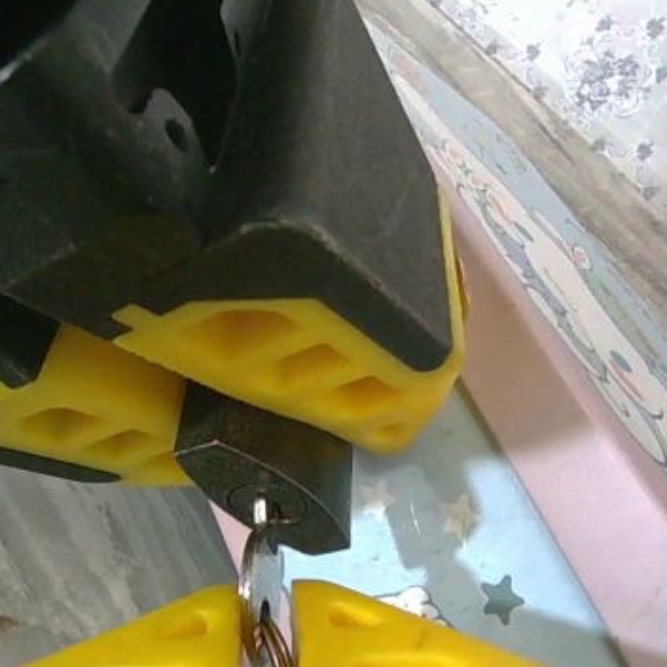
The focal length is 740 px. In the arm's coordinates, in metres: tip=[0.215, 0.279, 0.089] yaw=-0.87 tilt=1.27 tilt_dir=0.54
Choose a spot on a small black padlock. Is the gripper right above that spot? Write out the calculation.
Small black padlock: pixel (266, 465)
Where the gripper would land: (272, 622)
Offset right in the image ≈ -0.007 m
Offset up in the image ≈ 0.014 m
Image right, in the arm's axes = (cos(yaw), sin(yaw)) = (cos(-0.87), sin(-0.87)) = (0.645, -0.764)
Image up, in the arm's axes = (-sin(yaw), cos(yaw)) = (0.764, 0.645)
Move = offset right · image right + offset up · image up = -0.007 · (0.645, -0.764) + 0.014 · (0.764, 0.645) = (0.006, 0.014) m
New position = tip + move = (0.215, 0.279) + (0.006, 0.014) = (0.221, 0.293) m
Distance to move = √(0.006² + 0.014²) = 0.015 m
Lined up (within 0.02 m)? 0.015 < 0.02, so yes
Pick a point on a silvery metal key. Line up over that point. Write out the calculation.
Silvery metal key: pixel (262, 575)
Where the gripper would land: (272, 622)
Offset right in the image ≈ -0.003 m
Offset up in the image ≈ 0.005 m
Image right, in the arm's axes = (cos(yaw), sin(yaw)) = (cos(-0.87), sin(-0.87)) = (0.645, -0.764)
Image up, in the arm's axes = (-sin(yaw), cos(yaw)) = (0.764, 0.645)
Move = offset right · image right + offset up · image up = -0.003 · (0.645, -0.764) + 0.005 · (0.764, 0.645) = (0.002, 0.006) m
New position = tip + move = (0.215, 0.279) + (0.002, 0.006) = (0.217, 0.285) m
Distance to move = √(0.002² + 0.006²) = 0.006 m
Already lined up (within 0.02 m)? 0.006 < 0.02, so yes
